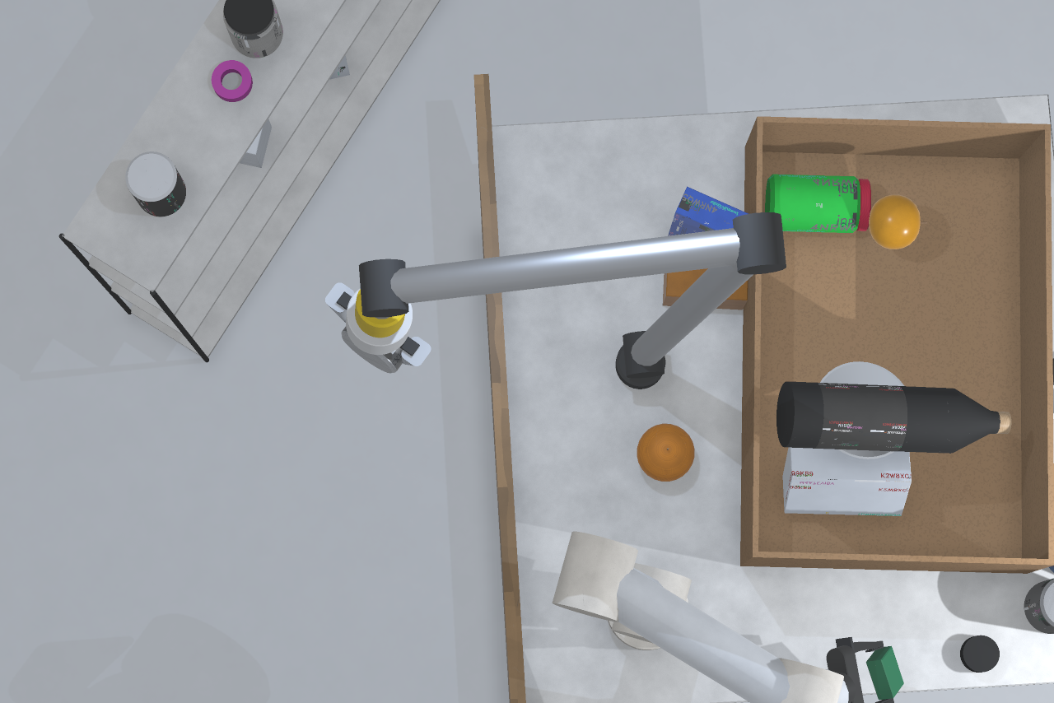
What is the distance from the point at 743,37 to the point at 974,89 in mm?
420

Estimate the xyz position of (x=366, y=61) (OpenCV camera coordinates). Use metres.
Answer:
(-0.268, -0.487, 4.028)

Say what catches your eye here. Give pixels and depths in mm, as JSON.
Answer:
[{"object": "bottle", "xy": [882, 417], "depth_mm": 3179}, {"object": "cap", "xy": [979, 654], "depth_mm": 3305}]

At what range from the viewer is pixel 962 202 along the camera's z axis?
3.426 m

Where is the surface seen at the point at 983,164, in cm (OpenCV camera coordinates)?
(65.3, -26.8, 343.5)

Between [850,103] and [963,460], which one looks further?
[850,103]

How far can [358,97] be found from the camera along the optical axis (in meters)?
4.235

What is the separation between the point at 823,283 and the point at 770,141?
216 millimetres

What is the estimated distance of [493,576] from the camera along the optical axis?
4114 millimetres

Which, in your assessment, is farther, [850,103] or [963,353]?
[850,103]

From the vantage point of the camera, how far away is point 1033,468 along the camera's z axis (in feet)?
10.796

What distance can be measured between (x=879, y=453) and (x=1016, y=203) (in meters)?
0.445

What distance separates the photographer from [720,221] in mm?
3242

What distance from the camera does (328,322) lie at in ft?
13.719

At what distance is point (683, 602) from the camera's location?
9.837ft

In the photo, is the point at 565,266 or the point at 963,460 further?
the point at 963,460

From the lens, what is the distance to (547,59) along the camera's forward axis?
4.259 metres

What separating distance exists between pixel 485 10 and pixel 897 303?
1.186m
